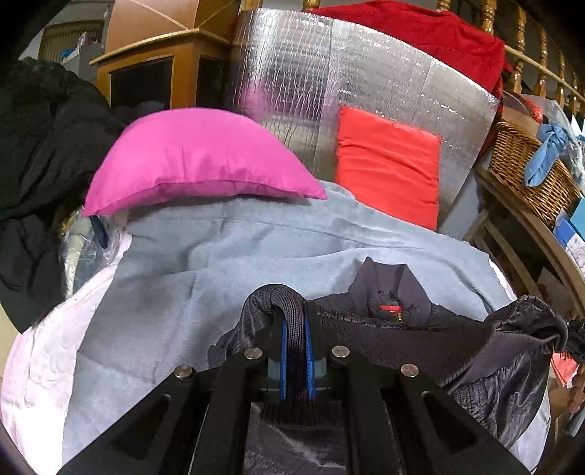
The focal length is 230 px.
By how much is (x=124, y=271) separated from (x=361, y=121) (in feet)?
2.526

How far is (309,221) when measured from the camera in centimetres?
42.3

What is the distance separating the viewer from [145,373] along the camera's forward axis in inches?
8.24

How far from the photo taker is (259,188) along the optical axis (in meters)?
0.347

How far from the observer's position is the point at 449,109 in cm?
54.5

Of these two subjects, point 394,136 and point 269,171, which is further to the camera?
point 394,136

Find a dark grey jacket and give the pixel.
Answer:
(431, 340)

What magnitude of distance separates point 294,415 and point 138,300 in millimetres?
321

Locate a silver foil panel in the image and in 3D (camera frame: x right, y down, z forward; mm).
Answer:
[366,73], at (247, -588, 540)

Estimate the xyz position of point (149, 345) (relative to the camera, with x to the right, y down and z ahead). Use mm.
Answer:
(-193, 128, 241)

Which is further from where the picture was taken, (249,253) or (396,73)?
(396,73)

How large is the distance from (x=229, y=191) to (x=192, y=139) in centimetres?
10.3

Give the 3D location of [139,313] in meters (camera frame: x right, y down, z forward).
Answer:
(-0.231, 0.094, 0.273)

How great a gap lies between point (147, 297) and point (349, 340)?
0.304m

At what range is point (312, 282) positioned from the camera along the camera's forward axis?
1.220 ft

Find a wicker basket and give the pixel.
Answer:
(512, 156)

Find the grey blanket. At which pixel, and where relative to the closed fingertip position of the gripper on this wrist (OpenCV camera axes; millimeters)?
[219, 263], offset (-122, -13, 238)

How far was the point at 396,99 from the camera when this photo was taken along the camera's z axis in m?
0.585

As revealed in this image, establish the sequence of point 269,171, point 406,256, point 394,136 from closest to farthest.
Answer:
point 269,171 → point 406,256 → point 394,136

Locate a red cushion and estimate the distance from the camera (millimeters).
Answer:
(388, 175), 615 millimeters

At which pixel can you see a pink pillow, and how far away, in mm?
(197, 161), 277 mm

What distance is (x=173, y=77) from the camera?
0.418 meters

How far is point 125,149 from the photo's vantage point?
23.3cm
